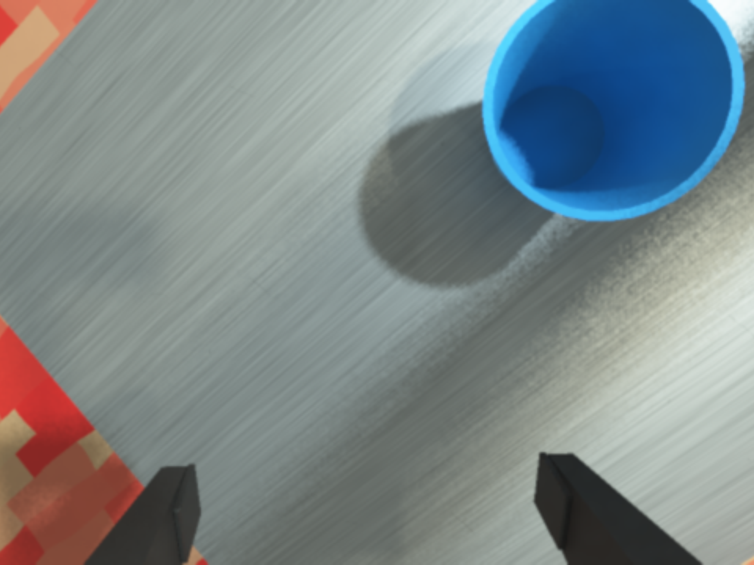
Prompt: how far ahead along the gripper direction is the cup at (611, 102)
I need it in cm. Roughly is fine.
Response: The cup at (611, 102): 12 cm.

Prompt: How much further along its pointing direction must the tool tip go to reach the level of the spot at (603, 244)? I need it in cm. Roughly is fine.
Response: 12 cm from the fingertips.

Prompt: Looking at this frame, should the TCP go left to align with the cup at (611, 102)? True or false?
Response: False.

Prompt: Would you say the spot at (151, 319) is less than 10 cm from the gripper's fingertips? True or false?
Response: False.

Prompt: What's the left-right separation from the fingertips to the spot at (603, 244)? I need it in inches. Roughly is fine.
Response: Just about 5 in right.

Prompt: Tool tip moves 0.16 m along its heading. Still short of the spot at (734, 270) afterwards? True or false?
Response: False.

